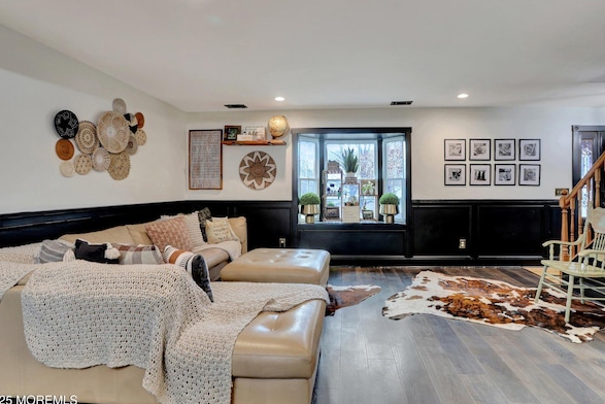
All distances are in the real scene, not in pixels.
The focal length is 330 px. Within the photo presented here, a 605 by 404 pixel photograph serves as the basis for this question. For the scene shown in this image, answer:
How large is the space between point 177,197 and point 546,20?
4.64 meters

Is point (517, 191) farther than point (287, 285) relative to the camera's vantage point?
Yes

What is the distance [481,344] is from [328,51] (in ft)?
8.67

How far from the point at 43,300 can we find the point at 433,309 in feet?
9.88

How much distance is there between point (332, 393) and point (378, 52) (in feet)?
8.60

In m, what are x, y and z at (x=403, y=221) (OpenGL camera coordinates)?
(1.58, -0.30, -5.19)

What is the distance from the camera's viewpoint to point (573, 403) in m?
1.81

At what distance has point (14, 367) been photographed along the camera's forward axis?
1.65m

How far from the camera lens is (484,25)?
237 cm

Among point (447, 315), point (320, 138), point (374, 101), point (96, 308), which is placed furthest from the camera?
point (320, 138)

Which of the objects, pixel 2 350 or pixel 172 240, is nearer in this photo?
pixel 2 350

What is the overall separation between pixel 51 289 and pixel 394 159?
4.78 m

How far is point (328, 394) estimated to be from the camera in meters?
1.91

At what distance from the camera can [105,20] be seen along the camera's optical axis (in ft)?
7.59

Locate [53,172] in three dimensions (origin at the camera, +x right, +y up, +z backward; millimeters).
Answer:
(-2150, 254, -2868)

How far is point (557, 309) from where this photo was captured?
3154 mm

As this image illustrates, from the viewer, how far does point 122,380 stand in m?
1.61

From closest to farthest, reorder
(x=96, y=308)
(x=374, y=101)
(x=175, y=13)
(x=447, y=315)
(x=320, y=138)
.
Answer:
(x=96, y=308) → (x=175, y=13) → (x=447, y=315) → (x=374, y=101) → (x=320, y=138)

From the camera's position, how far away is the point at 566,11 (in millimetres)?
2191

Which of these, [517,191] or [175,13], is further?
[517,191]

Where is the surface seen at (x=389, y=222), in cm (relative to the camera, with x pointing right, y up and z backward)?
(132, -31, -507)

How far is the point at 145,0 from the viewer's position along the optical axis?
2.07m

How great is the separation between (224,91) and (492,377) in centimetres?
379
